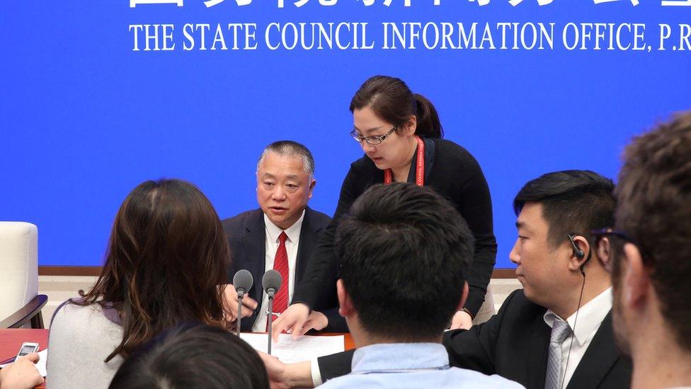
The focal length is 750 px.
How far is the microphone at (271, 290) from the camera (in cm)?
212.9
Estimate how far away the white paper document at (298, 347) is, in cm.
249.8
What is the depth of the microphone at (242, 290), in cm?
206.2
